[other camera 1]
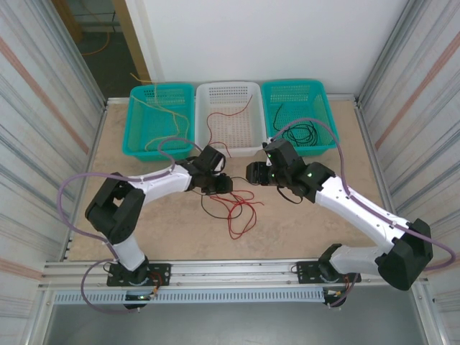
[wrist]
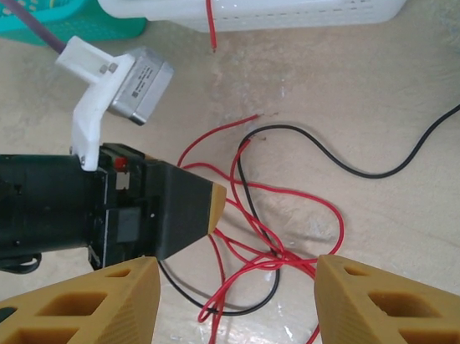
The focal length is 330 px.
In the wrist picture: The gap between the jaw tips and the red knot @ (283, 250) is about 0.185 m.
